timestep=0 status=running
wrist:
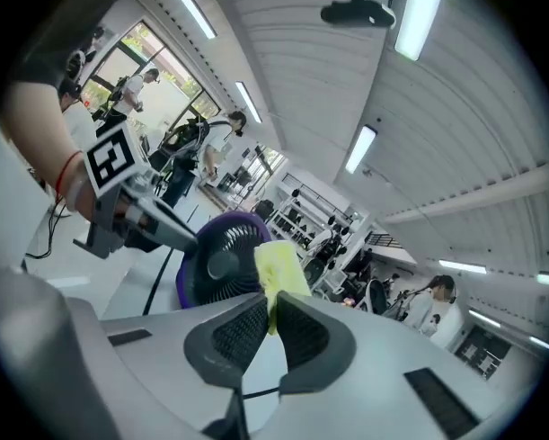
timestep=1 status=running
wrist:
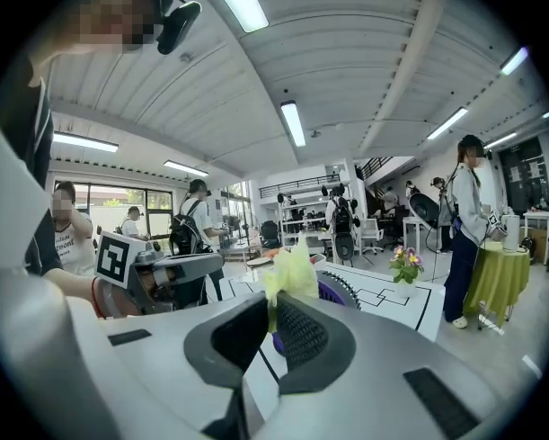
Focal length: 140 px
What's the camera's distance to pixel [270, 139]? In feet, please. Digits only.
9
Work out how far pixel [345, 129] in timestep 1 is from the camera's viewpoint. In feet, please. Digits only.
8
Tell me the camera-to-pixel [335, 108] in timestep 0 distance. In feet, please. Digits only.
6
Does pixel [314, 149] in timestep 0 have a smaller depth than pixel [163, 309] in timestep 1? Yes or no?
no
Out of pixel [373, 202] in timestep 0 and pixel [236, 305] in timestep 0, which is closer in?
pixel [236, 305] in timestep 0
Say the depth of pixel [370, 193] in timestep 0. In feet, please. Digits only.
10
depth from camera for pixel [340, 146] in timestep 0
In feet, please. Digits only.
8
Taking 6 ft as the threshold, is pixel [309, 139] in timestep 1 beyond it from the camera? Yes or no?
yes
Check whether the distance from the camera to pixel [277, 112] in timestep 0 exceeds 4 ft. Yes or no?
yes
